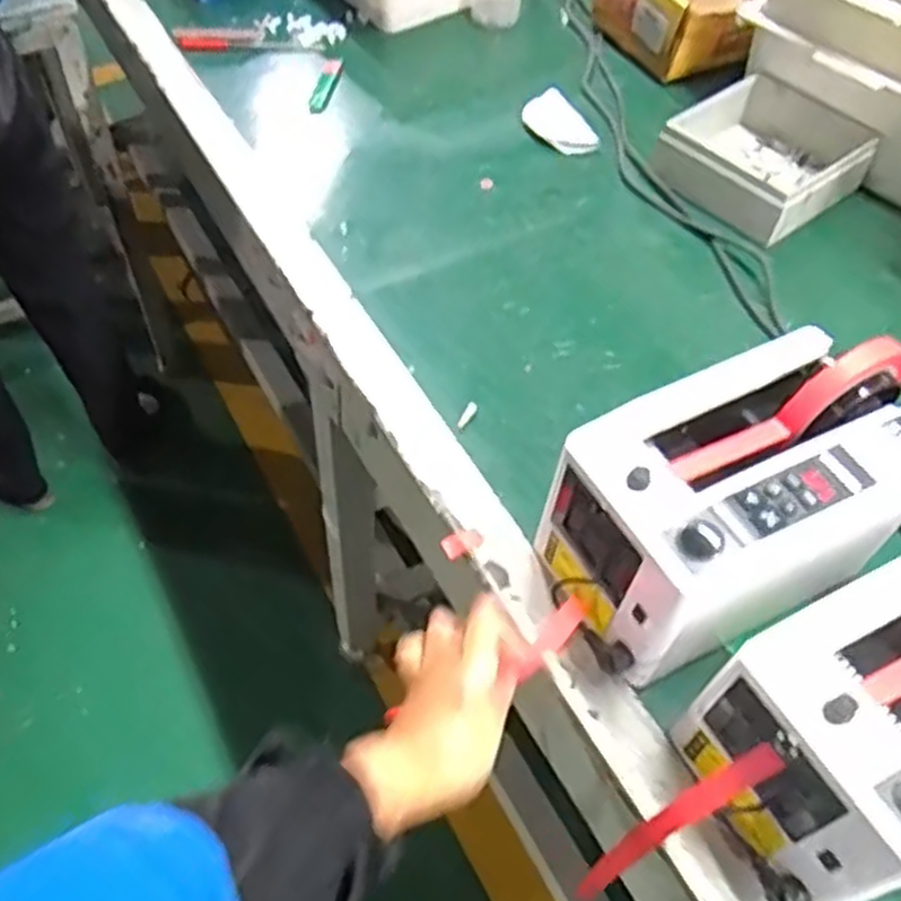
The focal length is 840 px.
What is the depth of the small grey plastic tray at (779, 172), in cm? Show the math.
Edges: (682, 111), (838, 203)
Actual size ≈ 19.2 cm
Apparent size = √((838 - 682)² + (203 - 111)²) = 181 px
Depth = focal length · actual size / apparent size = 840 · 19.2 / 181 = 89.1 cm
